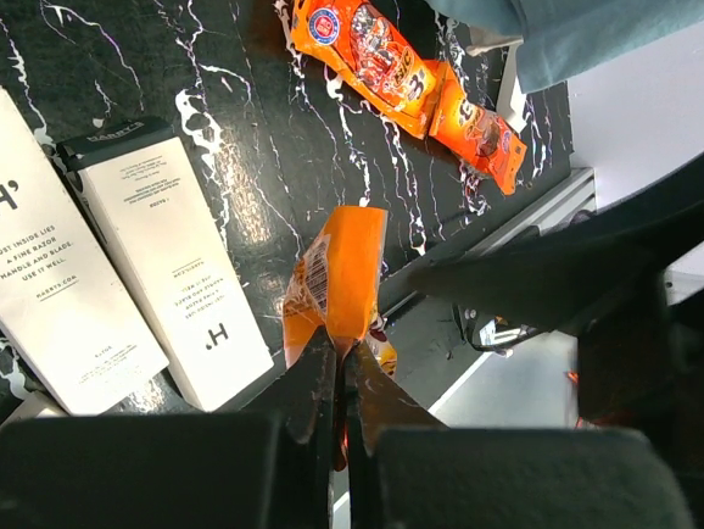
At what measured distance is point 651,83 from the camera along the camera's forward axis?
2.147ft

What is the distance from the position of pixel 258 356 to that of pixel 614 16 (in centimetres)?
34.3

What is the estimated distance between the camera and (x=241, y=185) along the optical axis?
344 mm

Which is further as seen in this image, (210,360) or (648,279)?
(210,360)

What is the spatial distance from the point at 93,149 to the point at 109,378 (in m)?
0.123

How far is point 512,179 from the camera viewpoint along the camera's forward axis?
56.1 centimetres

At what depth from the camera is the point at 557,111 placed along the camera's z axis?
0.668 metres

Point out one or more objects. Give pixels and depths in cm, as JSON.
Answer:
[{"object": "shiny orange razor pack", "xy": [342, 265], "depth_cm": 13.0}, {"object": "black marble-patterned tabletop", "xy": [240, 124], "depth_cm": 33.9}, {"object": "blue-grey cloth", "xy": [568, 15], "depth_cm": 37.3}]

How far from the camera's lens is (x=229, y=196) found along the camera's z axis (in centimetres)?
33.8

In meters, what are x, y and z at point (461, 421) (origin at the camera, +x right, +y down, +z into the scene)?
(0.018, 0.025, 0.076)

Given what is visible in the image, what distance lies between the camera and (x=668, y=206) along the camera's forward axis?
0.144 m

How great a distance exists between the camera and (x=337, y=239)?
0.434 ft

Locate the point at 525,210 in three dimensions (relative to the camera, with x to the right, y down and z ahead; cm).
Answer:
(23.2, -7.2, 63.7)

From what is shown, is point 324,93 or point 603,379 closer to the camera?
point 603,379

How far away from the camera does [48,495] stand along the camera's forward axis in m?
0.030

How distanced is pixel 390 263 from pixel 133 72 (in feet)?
0.879

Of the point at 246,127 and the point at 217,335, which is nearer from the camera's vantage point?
the point at 217,335

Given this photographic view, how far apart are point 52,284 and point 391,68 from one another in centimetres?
30.4
